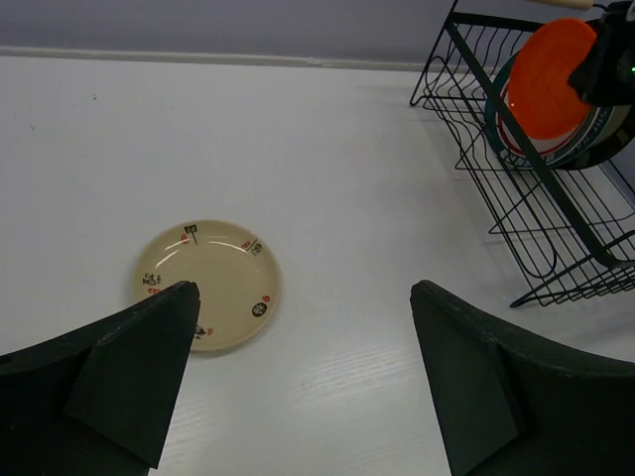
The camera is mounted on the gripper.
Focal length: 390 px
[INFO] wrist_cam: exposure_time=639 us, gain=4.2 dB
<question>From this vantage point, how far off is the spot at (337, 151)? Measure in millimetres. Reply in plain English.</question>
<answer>Close to 574 mm.</answer>
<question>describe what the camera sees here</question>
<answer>A cream patterned plate lies on a white table between two black gripper fingers, with a black wire rack holding several plates, including an orange one, at the upper right.</answer>
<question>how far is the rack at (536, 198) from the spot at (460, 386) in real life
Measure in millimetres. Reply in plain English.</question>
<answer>About 624 mm, straight-line.</answer>
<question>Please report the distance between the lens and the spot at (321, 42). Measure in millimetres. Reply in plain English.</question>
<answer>It's 684 mm away.</answer>
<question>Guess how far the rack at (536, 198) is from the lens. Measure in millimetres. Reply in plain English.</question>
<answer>That's 628 mm.</answer>
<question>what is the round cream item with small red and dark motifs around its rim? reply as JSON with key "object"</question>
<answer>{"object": "plate"}</answer>
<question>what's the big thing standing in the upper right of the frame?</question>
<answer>Black wire dish rack</answer>
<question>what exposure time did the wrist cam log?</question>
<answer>The logged exposure time is 639 us.</answer>
